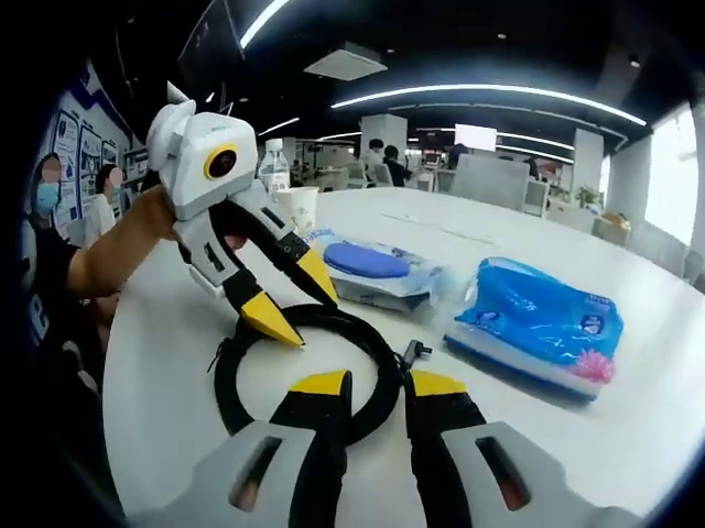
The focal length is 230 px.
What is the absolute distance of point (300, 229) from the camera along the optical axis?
348mm

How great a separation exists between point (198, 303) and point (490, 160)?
1489 mm

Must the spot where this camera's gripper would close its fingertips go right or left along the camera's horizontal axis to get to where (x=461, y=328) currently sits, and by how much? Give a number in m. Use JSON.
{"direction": "right", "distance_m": 0.048}

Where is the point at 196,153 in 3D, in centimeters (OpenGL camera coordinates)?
(-10.4, 6.7, -9.3)

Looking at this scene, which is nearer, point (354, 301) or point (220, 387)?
point (220, 387)

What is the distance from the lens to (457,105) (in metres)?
3.928

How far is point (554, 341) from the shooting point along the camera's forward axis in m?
0.117

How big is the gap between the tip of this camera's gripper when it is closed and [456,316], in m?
0.059

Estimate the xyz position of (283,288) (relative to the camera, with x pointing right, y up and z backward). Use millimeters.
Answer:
(-98, -22, -235)

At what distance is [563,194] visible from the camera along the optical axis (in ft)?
11.675

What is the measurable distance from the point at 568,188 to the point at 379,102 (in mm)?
4580

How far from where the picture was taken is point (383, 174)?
305.4cm

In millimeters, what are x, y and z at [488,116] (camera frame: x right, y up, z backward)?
(2410, 3264, -3815)

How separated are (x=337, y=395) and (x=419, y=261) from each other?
0.219 m

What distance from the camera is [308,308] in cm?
18.2

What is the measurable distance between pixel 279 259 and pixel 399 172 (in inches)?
128.09

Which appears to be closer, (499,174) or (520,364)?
(520,364)

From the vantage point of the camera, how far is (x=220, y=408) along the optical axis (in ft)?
0.299

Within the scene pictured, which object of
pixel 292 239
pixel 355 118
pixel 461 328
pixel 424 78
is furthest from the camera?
pixel 355 118

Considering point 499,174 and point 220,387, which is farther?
point 499,174

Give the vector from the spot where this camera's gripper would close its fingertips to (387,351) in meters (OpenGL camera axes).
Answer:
(-0.004, 0.001, -0.019)

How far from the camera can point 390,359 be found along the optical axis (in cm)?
14.1

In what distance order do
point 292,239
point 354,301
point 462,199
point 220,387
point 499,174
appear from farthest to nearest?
point 499,174, point 462,199, point 354,301, point 292,239, point 220,387

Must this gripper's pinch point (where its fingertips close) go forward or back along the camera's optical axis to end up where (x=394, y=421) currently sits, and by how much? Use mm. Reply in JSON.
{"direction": "back", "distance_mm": 19}

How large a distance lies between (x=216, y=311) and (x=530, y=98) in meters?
5.112

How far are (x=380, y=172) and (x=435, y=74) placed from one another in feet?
7.112

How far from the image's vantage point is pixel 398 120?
14.881 ft
